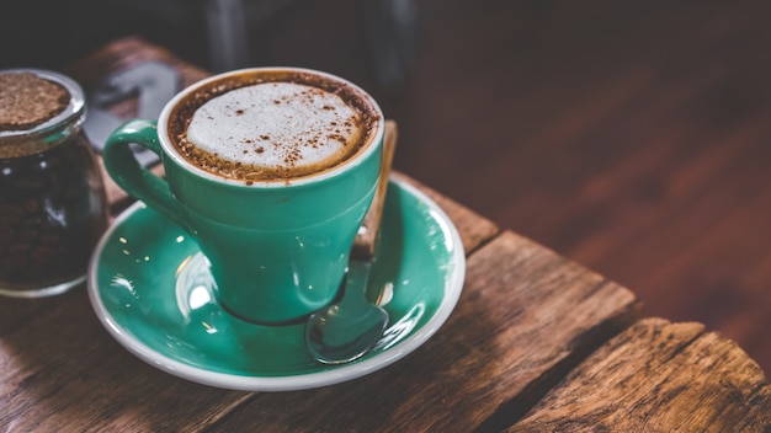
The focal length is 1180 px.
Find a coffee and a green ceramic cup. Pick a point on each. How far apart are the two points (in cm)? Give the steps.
Coffee: at (272, 124), depth ~ 44.9 cm
Green ceramic cup: at (256, 215), depth ~ 43.1 cm
Gap in the image plane ~ 3.5 cm
Depth gap = 44.9 - 43.1 = 1.8 cm
Straight-line distance = sqrt(gap in the image plane**2 + depth gap**2) = sqrt(3.5**2 + 1.8**2) = 3.9 cm
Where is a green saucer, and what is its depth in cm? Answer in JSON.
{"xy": [266, 356], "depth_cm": 45.4}
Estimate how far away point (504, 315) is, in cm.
49.4
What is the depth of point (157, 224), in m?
0.507
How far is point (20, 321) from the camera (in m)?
0.485
